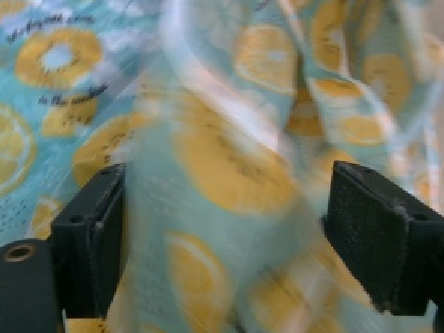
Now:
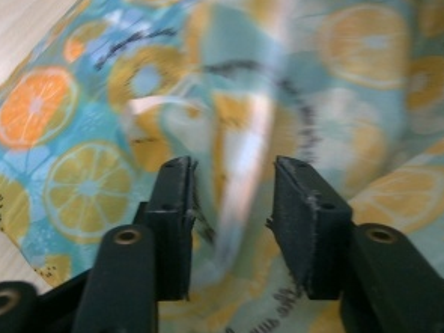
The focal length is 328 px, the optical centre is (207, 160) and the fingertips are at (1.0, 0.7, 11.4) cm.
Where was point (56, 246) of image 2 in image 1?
out of view
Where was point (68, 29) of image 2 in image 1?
out of view
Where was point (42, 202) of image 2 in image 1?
out of view
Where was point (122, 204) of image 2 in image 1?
[11, 167]
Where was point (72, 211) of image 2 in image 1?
out of view
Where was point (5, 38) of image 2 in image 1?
out of view
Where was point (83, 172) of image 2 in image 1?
out of view
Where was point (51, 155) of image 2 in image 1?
out of view
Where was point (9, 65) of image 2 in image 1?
out of view
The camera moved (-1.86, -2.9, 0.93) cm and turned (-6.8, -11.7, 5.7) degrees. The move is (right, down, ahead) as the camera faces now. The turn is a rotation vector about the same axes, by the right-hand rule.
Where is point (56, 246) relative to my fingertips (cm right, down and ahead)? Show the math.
In image 1: out of view, so can't triangulate
Estimated depth ≈ 15.7 cm
Right of the camera = (x − centre x) × depth / focal length = (56 − 207) × 15.7 / 328 = -7.2 cm
Down from the camera = (y − centre y) × depth / focal length = (246 − 160) × 15.7 / 328 = 4.1 cm
Offset = (right, down, depth) − fingertips = (-7.2, 4.1, 15.7) − (1.0, 0.7, 11.4) = (-8.2, 3.4, 4.3) cm
Between the fingers? no
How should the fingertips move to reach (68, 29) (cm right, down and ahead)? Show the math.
In image 1: out of view, so can't triangulate
Estimated depth ≈ 20.5 cm
Right of the camera = (x − centre x) × depth / focal length = (68 − 207) × 20.5 / 328 = -8.7 cm
Down from the camera = (y − centre y) × depth / focal length = (29 − 160) × 20.5 / 328 = -8.2 cm
Offset = (right, down, depth) − fingertips = (-8.7, -8.2, 20.5) − (1.0, 0.7, 11.4) = (-9.7, -8.9, 9.1) cm
Between the fingers? no
